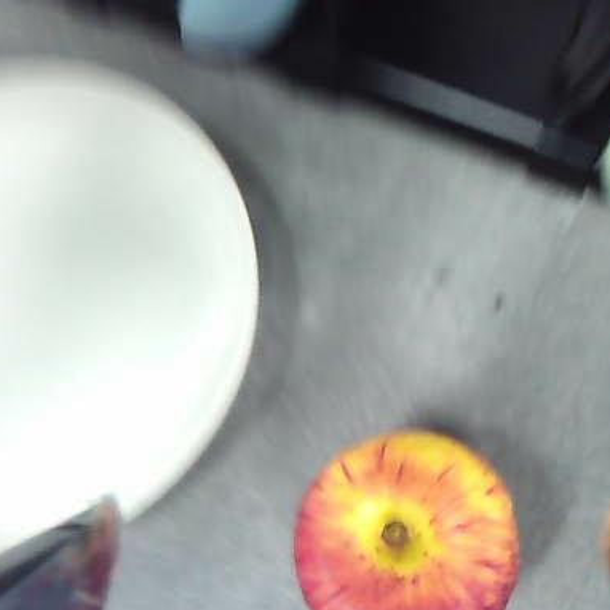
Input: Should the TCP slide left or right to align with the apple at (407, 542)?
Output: right
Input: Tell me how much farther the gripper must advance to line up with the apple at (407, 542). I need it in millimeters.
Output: 60 mm
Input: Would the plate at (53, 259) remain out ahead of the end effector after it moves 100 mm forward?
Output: yes
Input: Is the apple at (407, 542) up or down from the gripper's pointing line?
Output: down
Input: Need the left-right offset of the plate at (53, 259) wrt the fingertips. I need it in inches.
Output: 5.1 in left
